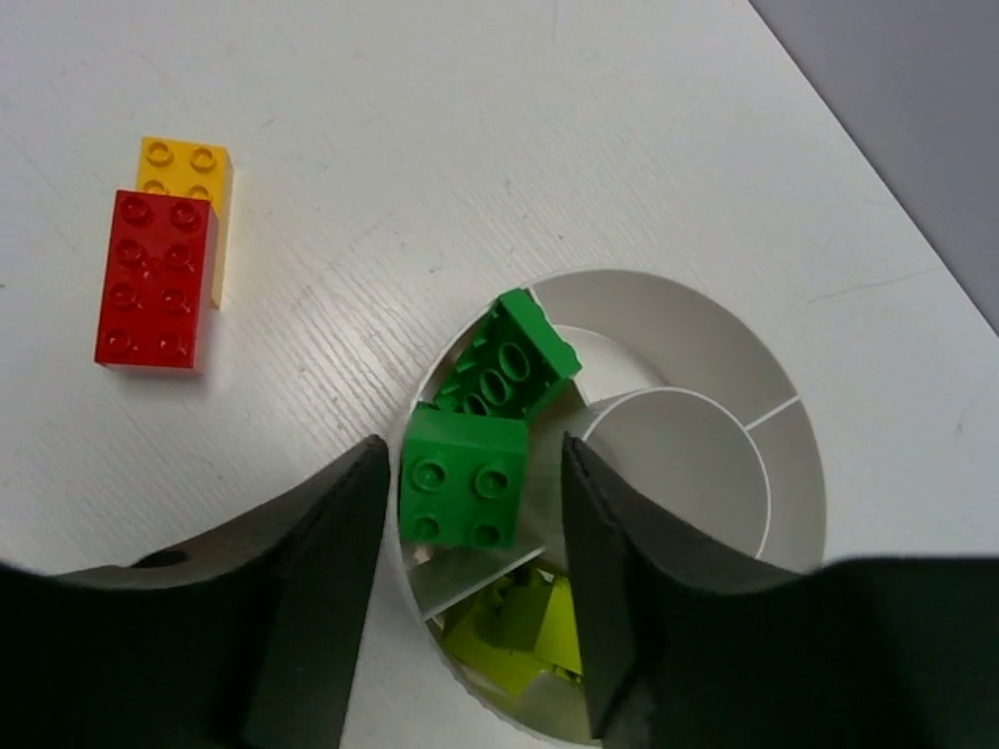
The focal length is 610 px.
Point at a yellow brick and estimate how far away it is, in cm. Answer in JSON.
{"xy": [175, 167], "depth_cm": 24.0}
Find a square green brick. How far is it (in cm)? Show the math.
Pixel: (462, 459)
Edges: (452, 544), (469, 415)
Size in the image = √((469 − 452)² + (544 − 415)²) = 130 px
True size ≈ 3.6 cm
Depth = focal length × true size / size in the image = 610 × 3.6 / 130 = 16.9 cm
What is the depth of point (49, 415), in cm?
23.3
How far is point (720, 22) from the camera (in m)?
0.353
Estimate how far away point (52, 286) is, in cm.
24.0
